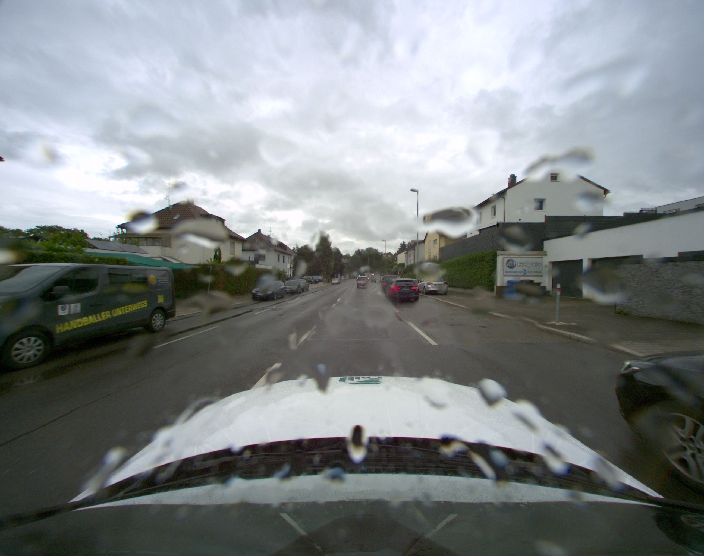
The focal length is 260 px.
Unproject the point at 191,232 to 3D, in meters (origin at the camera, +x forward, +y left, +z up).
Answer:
(26.86, 16.92, 4.40)

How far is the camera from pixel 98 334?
19.7ft

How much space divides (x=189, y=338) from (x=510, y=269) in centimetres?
1727

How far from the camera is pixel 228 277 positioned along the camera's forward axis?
19660 millimetres

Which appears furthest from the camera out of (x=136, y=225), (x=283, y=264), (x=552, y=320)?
(x=283, y=264)

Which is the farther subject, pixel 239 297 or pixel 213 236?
pixel 213 236

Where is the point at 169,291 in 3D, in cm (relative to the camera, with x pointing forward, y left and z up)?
(837, 597, -48)

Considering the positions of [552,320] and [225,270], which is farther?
[225,270]

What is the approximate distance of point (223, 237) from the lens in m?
30.8

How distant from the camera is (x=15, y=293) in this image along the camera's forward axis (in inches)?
183

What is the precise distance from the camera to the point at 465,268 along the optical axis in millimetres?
21282

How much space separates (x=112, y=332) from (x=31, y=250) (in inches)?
225

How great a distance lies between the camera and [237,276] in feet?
69.0

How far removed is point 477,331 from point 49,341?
31.3 feet

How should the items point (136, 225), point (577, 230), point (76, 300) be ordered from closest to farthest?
point (76, 300) < point (577, 230) < point (136, 225)

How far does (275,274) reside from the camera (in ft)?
101

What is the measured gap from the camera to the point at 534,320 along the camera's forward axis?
8.09 m

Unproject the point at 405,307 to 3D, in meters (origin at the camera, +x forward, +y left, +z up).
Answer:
(13.48, -2.48, -1.55)

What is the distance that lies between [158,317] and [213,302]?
10.1 metres

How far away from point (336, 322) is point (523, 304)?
30.8 ft

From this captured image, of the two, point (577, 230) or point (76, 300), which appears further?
point (577, 230)

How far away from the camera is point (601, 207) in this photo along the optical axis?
24.3 m

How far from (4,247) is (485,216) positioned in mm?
33042
